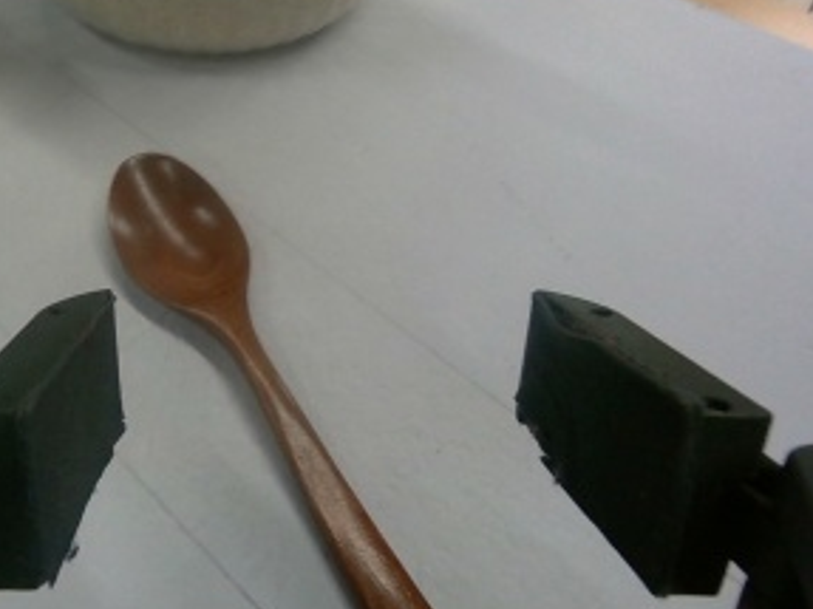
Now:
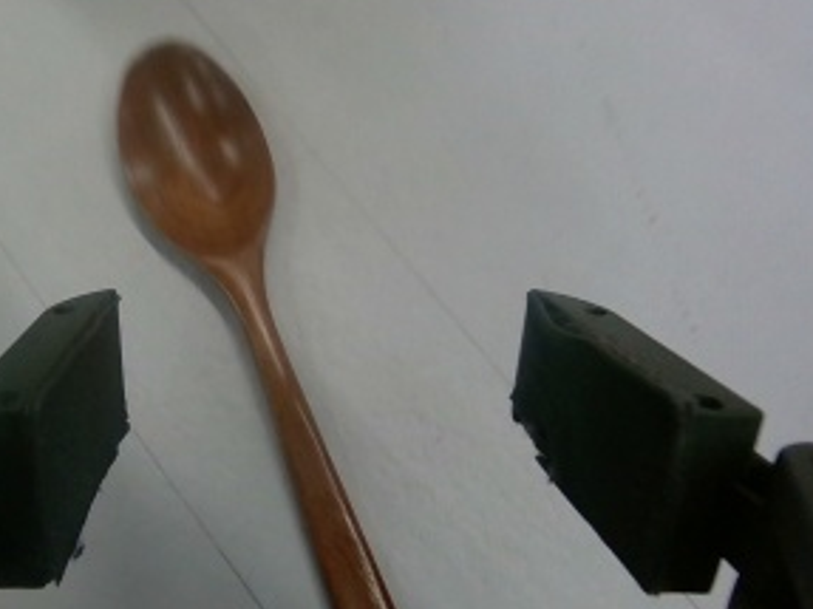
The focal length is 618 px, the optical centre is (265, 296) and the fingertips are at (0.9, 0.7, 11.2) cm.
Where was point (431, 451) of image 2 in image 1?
[435, 463]
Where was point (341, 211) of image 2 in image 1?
[309, 269]
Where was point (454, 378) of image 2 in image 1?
[440, 396]
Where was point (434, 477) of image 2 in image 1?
[444, 487]
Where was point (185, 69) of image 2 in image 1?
[165, 161]
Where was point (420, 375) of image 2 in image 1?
[408, 396]
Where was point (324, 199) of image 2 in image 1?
[292, 262]
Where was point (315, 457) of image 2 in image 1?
[323, 472]
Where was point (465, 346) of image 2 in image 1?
[444, 369]
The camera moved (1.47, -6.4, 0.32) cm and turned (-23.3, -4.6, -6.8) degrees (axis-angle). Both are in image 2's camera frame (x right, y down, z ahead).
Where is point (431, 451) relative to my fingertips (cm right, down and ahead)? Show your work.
Same point in image 1: (435, 463)
Lens distortion: small
With the camera's turn undone = (435, 463) rotated by (23.3, 4.6, 6.8) degrees = (478, 230)
Disparity in y = 230 - 451 = -221 px
Pixels from centre = 230 - 296 = -66 px
Depth = (focal length * move down - pixels from centre * move ahead) / disparity = (618 * (-6.4) - (-66) * 0.32) / (-221) = (-3955.2 - (-21.12)) / (-221) = -3934.08 / (-221) = 17.8 cm
Right of the camera = (x - centre x) * depth / focal length = (431 - 265) * 17.8 / 618 = 4.8 cm
Down from the camera = (y - centre y) * depth / focal length = (451 - 296) * 17.8 / 618 = 4.5 cm
From the fingertips = (right, down, depth) - fingertips = (4.8, 4.5, 17.8) - (0.9, 0.7, 11.2) = (3.9, 3.8, 6.6) cm
Between the fingers? no
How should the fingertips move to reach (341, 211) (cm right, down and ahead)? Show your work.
Same point in image 1: (309, 269)
Lens distortion: small
With the camera's turn undone = (309, 269) rotated by (23.3, 4.6, 6.8) degrees = (387, 6)
Disparity in y = 6 - 211 = -205 px
Pixels from centre = 6 - 296 = -290 px
Depth = (focal length * move down - pixels from centre * move ahead) / disparity = (618 * (-6.4) - (-290) * 0.32) / (-205) = (-3955.2 - (-92.8)) / (-205) = -3862.4 / (-205) = 18.8 cm
Right of the camera = (x - centre x) * depth / focal length = (341 - 265) * 18.8 / 618 = 2.3 cm
Down from the camera = (y - centre y) * depth / focal length = (211 - 296) * 18.8 / 618 = -2.6 cm
From the fingertips = (right, down, depth) - fingertips = (2.3, -2.6, 18.8) - (0.9, 0.7, 11.2) = (1.4, -3.3, 7.6) cm
Between the fingers? no
